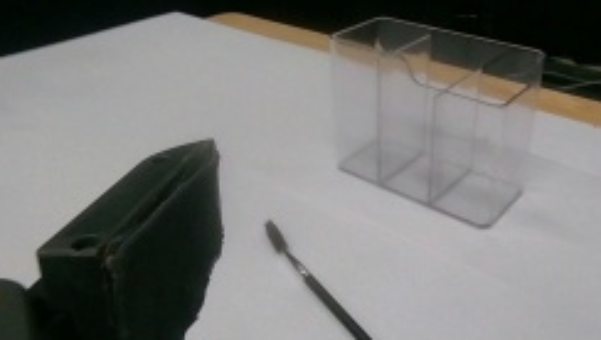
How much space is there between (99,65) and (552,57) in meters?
2.082

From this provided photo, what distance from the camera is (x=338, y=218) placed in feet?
1.152

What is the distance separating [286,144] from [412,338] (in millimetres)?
216

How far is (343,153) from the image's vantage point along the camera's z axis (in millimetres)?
393

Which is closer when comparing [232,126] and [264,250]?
[264,250]

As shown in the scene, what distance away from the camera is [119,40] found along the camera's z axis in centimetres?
69.5

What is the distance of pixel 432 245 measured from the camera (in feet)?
1.048

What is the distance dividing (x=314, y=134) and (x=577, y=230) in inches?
8.66

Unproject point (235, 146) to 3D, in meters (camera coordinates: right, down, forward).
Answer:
(-0.050, -0.019, 0.443)

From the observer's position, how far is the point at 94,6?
108.3 centimetres

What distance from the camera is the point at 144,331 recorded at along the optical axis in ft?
0.247

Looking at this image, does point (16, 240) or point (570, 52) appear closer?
point (16, 240)

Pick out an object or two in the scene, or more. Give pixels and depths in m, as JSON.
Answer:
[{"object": "brush", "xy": [353, 328], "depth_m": 0.268}, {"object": "organiser", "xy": [434, 119], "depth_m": 0.312}]

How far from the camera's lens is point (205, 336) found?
27.8 cm

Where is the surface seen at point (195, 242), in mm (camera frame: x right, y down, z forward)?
(-16, 11, 89)

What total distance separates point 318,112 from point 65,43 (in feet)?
1.236

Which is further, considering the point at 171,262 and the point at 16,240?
the point at 16,240

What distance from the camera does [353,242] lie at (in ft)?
1.079
